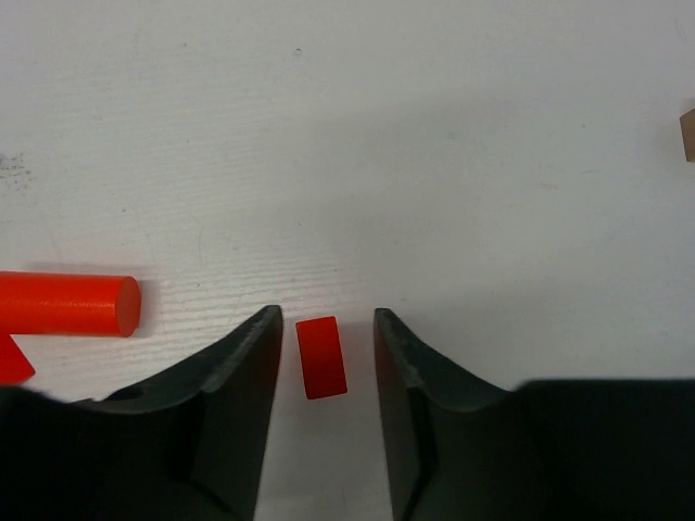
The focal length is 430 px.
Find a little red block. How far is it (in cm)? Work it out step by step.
Location: (321, 358)
Edges: (316, 319), (327, 396)
Apparent span = sqrt((327 - 316)^2 + (396 - 319)^2) = 78 px
Real span: about 3.2 cm
Depth = focal length * real span / apparent span = 430 * 3.2 / 78 = 17.6 cm
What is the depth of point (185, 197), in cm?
18.6
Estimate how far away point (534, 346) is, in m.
0.187
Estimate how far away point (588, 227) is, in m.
0.199
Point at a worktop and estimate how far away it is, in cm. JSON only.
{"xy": [436, 130], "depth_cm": 20.1}
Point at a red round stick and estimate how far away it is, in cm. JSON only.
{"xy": [70, 305], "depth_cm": 15.3}
